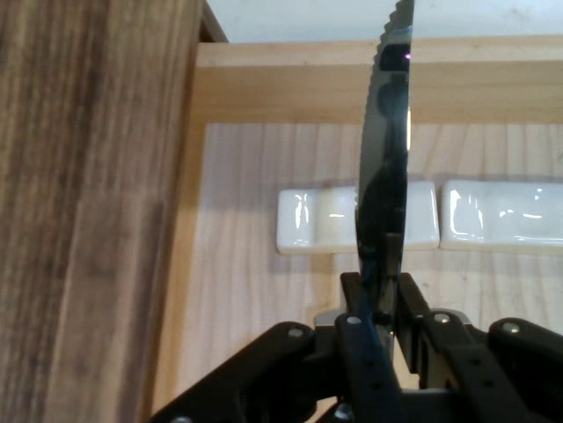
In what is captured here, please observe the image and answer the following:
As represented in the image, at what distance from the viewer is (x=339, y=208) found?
0.35 m

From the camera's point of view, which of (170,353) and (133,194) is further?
(170,353)

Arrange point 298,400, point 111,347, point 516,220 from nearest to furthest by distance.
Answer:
point 298,400 → point 111,347 → point 516,220

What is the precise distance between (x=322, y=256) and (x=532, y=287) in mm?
133

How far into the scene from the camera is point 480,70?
0.962ft

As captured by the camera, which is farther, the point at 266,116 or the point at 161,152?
the point at 266,116

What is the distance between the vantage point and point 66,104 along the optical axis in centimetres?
30.1

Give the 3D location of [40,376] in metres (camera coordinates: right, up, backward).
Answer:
(-0.120, -0.082, -0.267)

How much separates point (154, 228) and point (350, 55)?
142 millimetres

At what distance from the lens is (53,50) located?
1.019 ft

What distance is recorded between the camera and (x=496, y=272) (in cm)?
34.3

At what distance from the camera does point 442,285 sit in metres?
0.35

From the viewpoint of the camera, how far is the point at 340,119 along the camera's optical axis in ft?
1.24

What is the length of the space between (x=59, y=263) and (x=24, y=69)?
11.9 centimetres

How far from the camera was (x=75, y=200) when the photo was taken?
0.938 ft

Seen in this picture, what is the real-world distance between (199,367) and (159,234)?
0.429 ft

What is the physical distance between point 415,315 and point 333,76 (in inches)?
7.75

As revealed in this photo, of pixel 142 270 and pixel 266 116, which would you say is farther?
pixel 266 116

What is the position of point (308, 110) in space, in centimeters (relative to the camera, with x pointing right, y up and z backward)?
(1.8, 6.9, -36.6)

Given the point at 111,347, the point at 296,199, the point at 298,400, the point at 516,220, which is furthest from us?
the point at 296,199

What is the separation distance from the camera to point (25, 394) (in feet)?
0.87

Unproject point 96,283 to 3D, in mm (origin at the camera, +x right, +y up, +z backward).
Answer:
(-94, -37, -272)

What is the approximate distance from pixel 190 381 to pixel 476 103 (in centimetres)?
26.1
